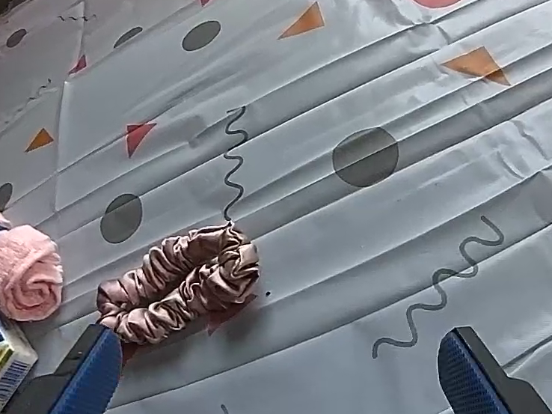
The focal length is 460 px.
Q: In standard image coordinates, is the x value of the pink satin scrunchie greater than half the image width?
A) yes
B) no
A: B
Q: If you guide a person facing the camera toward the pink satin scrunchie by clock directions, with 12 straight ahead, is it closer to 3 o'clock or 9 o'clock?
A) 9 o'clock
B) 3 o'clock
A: B
